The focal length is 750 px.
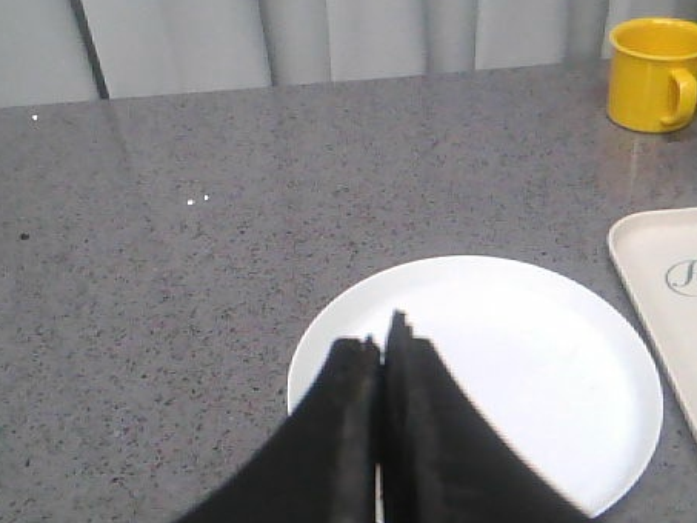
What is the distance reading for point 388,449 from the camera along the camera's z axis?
0.343 ft

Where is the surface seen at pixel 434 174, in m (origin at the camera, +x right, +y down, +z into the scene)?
(0.065, -0.066, 0.567)

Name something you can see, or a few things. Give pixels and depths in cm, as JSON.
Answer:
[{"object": "white plate", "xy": [539, 377], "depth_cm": 40.6}]

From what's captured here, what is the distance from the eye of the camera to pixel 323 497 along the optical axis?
74mm

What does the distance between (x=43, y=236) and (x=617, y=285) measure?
39.6 cm

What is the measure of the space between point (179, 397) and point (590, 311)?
0.758 ft

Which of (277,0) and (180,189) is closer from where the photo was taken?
(180,189)

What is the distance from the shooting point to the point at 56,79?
705 millimetres

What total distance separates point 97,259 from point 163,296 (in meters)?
0.070

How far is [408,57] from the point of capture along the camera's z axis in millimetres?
691

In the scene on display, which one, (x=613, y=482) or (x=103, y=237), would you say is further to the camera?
(x=103, y=237)

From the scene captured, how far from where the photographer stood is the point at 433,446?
0.280ft

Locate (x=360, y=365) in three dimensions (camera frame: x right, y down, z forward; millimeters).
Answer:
(2, 15, 109)

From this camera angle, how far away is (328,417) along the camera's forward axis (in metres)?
0.093

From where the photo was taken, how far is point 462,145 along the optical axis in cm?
59.7

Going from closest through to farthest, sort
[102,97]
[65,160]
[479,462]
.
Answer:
[479,462] < [65,160] < [102,97]

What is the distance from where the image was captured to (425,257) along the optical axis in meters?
0.494

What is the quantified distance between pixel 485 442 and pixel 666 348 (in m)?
0.359
